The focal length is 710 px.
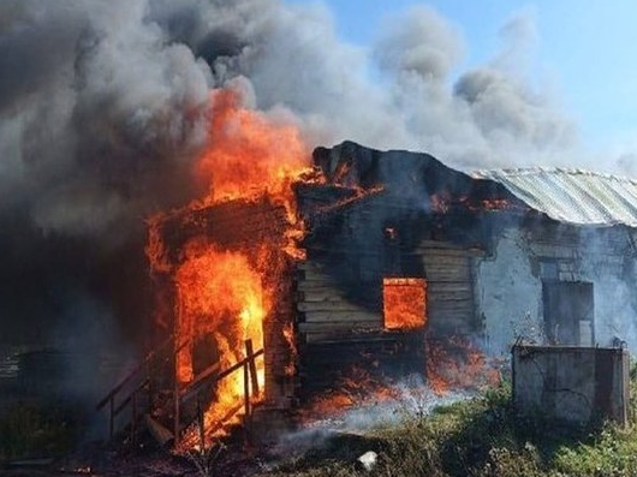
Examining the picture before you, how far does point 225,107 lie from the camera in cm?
1431

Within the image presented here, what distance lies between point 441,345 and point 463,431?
16.4ft

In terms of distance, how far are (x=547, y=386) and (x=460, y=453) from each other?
160 cm

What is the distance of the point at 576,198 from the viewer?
59.5 ft

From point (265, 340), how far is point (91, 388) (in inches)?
329

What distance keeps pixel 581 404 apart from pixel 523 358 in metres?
0.86

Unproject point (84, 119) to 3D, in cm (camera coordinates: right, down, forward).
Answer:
(-504, -257, 1498)

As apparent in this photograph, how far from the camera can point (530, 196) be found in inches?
645

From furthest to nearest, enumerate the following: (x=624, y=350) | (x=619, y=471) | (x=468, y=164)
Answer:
1. (x=468, y=164)
2. (x=624, y=350)
3. (x=619, y=471)

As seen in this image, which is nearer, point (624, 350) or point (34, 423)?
point (624, 350)

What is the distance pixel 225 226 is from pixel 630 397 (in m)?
7.22

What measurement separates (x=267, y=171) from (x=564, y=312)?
24.9ft

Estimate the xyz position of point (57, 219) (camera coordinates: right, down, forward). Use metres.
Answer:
(-6.47, -0.48, 17.20)

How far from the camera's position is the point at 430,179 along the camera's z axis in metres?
13.8

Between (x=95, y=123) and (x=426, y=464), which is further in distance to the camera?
(x=95, y=123)

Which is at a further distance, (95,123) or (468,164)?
(468,164)

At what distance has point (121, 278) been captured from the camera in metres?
19.0

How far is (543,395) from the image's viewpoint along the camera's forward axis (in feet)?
29.7

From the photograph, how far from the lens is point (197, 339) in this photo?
14688 millimetres

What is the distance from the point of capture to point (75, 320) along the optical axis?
20746 mm

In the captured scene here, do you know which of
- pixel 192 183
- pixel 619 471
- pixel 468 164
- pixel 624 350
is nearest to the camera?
pixel 619 471

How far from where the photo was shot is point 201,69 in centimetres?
1590

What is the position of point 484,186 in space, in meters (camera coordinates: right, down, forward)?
(3.26, -1.02, 14.22)
